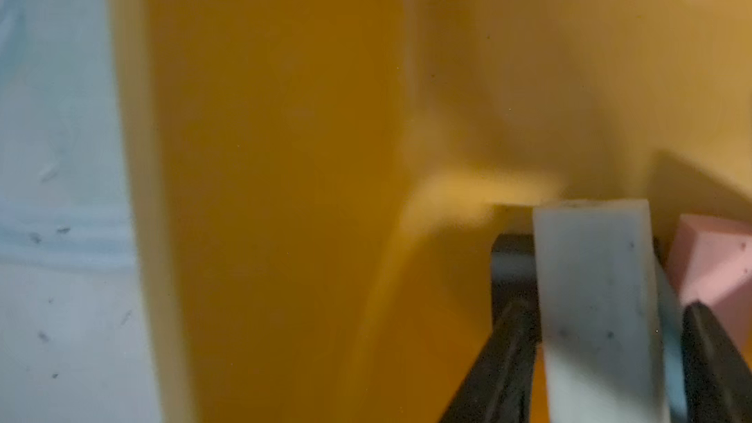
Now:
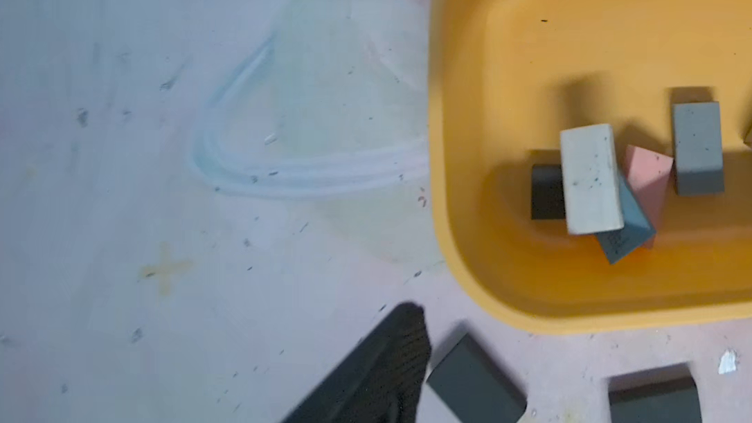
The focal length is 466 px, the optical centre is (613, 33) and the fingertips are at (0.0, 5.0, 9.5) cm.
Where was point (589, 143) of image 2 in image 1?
[597, 251]
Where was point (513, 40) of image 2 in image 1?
out of view
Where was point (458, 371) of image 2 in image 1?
out of view
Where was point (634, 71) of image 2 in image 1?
[698, 57]
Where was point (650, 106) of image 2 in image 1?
[730, 132]
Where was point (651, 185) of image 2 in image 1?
[728, 298]
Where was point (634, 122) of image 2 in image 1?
[695, 161]
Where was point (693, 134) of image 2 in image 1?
out of view
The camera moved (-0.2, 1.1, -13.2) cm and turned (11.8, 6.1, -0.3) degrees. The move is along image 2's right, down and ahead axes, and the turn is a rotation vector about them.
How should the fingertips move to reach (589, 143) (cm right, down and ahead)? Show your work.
Match in image 1: (597, 251)
Lens distortion: small
Without the rotation = (597, 251) rotated by (-11.8, -6.1, 0.3) degrees = (540, 386)
Parallax in y = 386 - 143 = 243 px
Pixels from centre = 386 - 33 = 353 px
Depth = (focal length * move down - pixels from centre * move ahead) / parallax = (466 * 1.1 - 353 * (-13.2)) / 243 = (512.6 - (-4659.6)) / 243 = 5172.2 / 243 = 21.3 cm
Right of the camera: about -1.1 cm
Down from the camera: about 4.7 cm
Offset = (right, down, depth) - fingertips = (-1.1, 4.7, 21.3) - (0.0, 5.0, 9.5) = (-1.1, -0.3, 11.8) cm
Between the fingers? no
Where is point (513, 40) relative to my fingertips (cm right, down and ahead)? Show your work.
Match in image 1: out of view, so can't triangulate
Depth: about 24.6 cm
Right of the camera = (x - centre x) * depth / focal length = (513 - 613) * 24.6 / 466 = -5.3 cm
Down from the camera = (y - centre y) * depth / focal length = (40 - 33) * 24.6 / 466 = 0.4 cm
Offset = (right, down, depth) - fingertips = (-5.3, 0.4, 24.6) - (0.0, 5.0, 9.5) = (-5.3, -4.6, 15.1) cm
Between the fingers? no
